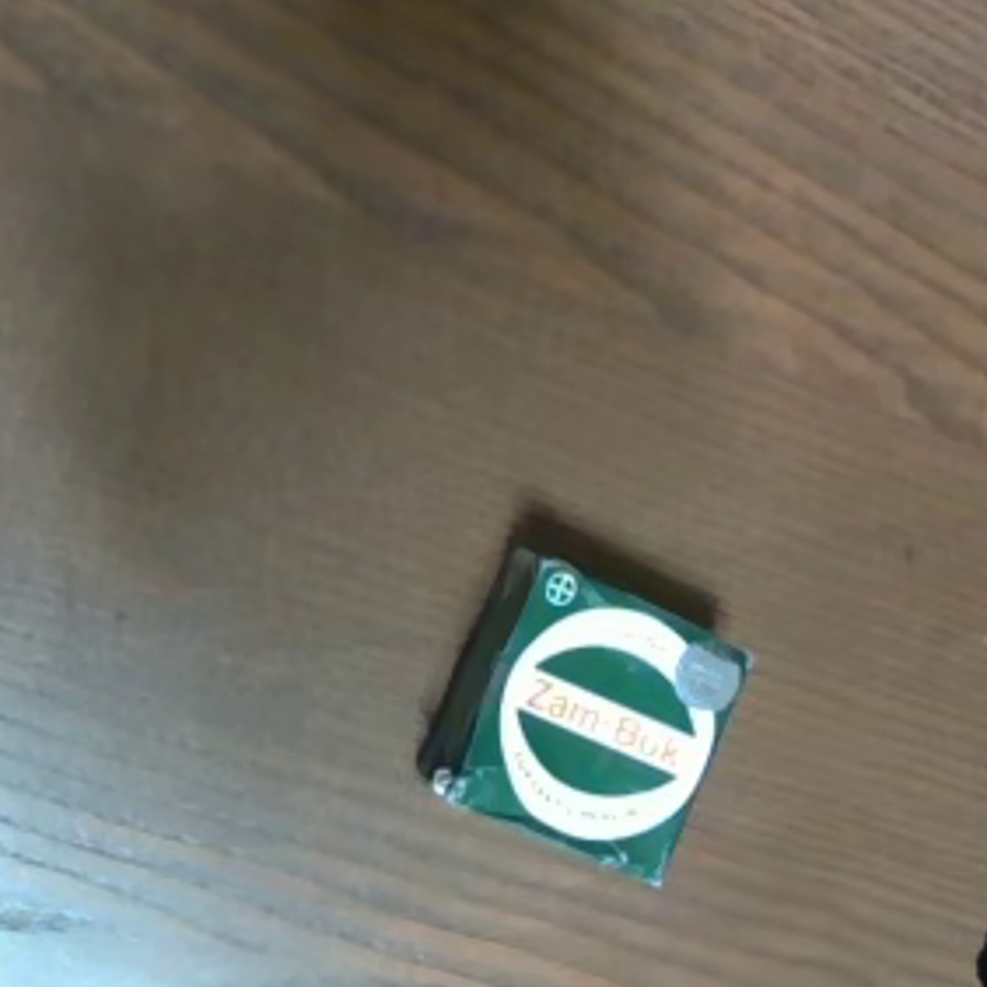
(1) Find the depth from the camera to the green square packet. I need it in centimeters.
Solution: Roughly 26.8 cm
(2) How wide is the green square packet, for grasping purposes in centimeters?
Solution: Roughly 6.6 cm
